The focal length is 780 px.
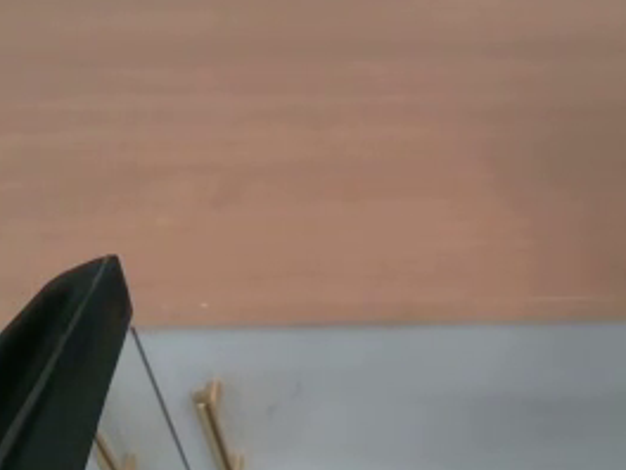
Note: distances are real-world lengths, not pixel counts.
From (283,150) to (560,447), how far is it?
303 millimetres

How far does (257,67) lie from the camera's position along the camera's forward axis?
604 millimetres

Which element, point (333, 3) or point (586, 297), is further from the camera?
point (333, 3)

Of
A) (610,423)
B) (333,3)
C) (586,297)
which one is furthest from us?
(333,3)

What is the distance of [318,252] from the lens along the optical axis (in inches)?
17.75

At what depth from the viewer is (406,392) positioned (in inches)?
19.72

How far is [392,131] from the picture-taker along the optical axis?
53.6cm

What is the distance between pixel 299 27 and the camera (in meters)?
0.648

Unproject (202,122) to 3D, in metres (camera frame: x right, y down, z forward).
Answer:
(-0.075, -0.077, 0.554)

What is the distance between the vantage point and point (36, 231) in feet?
1.570

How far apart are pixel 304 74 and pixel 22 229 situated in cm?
23.6

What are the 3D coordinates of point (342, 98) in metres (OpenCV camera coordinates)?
(0.023, -0.097, 0.570)

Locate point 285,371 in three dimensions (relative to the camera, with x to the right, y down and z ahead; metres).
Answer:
(-0.016, 0.087, 0.487)

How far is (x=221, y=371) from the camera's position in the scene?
48.9 centimetres

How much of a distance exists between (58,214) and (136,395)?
0.419ft

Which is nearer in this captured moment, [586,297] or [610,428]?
[586,297]

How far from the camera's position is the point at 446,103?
560mm

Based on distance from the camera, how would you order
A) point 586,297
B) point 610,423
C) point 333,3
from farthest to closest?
point 333,3 → point 610,423 → point 586,297

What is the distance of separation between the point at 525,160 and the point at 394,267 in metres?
0.134

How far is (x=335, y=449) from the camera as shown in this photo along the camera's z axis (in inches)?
22.36

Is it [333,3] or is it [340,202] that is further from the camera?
[333,3]

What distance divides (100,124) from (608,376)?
1.264 feet

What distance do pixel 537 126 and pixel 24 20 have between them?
0.434m
